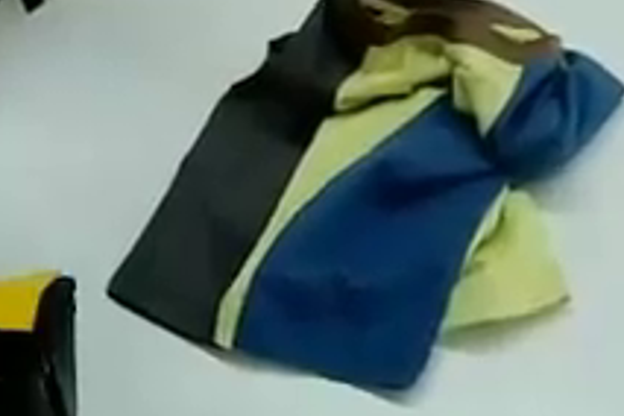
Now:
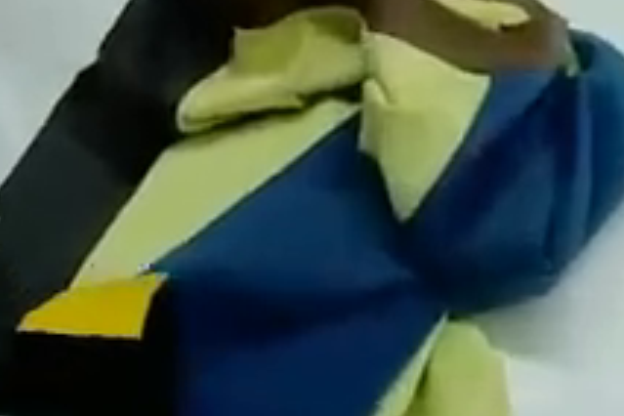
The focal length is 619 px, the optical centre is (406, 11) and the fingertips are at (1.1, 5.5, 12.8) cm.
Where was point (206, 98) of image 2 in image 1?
[355, 87]
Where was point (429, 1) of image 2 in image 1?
[487, 27]
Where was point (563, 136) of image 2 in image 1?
[562, 95]
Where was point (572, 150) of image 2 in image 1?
[567, 102]
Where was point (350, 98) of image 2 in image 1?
[439, 85]
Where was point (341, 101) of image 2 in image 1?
[433, 87]
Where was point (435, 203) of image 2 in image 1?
[498, 128]
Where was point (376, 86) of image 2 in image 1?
[463, 69]
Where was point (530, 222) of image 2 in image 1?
[547, 135]
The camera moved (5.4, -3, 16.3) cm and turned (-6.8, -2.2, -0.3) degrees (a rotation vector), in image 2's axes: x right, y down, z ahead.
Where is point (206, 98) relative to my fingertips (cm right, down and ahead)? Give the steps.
Same point in image 1: (355, 87)
Lens distortion: small
Corrected for the turn = (355, 87) rotated by (6.8, 2.2, 0.3) degrees = (379, 13)
Parallax in x = 379 − 206 = 173 px
Pixels from centre = 379 − 406 = -27 px
Depth = (focal length × move right − pixels from centre × move ahead) / parallax = (619 × 5.4 − (-27) × 16.3) / 173 = (3342.6 − (-440.1)) / 173 = 3782.7 / 173 = 21.9 cm
Right of the camera ≈ -7.3 cm
Down from the camera ≈ 3.2 cm
From the fingertips = (right, down, depth) − fingertips = (-7.3, 3.2, 21.9) − (1.1, 5.5, 12.8) = (-8.4, -2.3, 9.1) cm
Is that point where the fingertips would close? no
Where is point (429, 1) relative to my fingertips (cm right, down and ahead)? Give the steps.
Same point in image 1: (487, 27)
Lens distortion: small
Corrected for the turn = (487, 27) rotated by (6.8, 2.2, 0.3) degrees = (512, -46)
Parallax in x = 512 − 429 = 83 px
Pixels from centre = 512 − 406 = 106 px
Depth = (focal length × move right − pixels from centre × move ahead) / parallax = (619 × 5.4 − 106 × 16.3) / 83 = (3342.6 − 1727.8) / 83 = 1614.8 / 83 = 19.5 cm
Right of the camera = (x − centre x) × depth / focal length = (429 − 406) × 19.5 / 619 = 0.7 cm
Down from the camera = (y − centre y) × depth / focal length = (1 − 11) × 19.5 / 619 = -0.3 cm
From the fingertips = (right, down, depth) − fingertips = (0.7, -0.3, 19.5) − (1.1, 5.5, 12.8) = (-0.4, -5.8, 6.7) cm
Is that point where the fingertips would close? no
